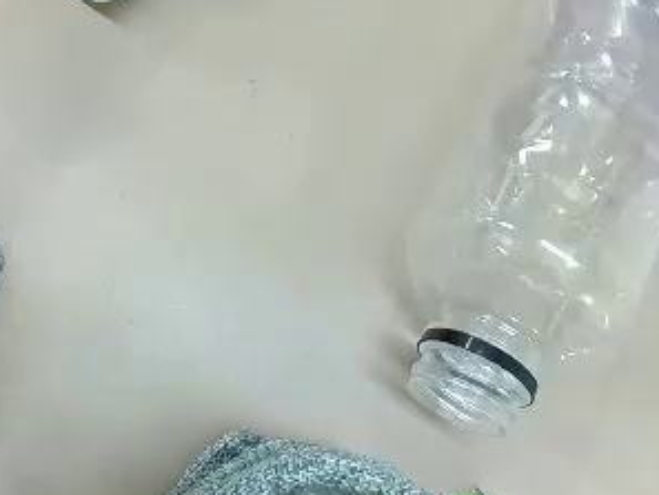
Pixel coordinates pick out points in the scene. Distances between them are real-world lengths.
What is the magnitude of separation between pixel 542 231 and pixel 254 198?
0.329 feet

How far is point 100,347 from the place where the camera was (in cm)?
25.3

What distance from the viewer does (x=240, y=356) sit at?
266mm

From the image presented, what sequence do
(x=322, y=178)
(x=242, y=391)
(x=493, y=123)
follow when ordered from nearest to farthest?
1. (x=242, y=391)
2. (x=322, y=178)
3. (x=493, y=123)

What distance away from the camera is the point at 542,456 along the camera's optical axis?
0.29 meters

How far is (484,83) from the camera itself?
0.32 m

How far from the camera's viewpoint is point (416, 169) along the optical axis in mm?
301

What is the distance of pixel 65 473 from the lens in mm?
241

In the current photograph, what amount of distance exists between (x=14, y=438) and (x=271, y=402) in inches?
3.43

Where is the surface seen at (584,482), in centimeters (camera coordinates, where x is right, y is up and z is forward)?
(10.3, -9.1, 29.8)

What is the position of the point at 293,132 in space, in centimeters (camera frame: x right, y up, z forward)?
(-1.2, 4.2, 28.9)

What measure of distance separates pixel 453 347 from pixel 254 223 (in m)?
0.08

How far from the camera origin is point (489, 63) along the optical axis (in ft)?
1.06

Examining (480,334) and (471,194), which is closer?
(480,334)

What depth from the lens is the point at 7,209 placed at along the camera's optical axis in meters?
0.25

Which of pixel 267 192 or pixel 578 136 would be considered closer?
pixel 578 136

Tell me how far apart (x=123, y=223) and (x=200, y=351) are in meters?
0.05
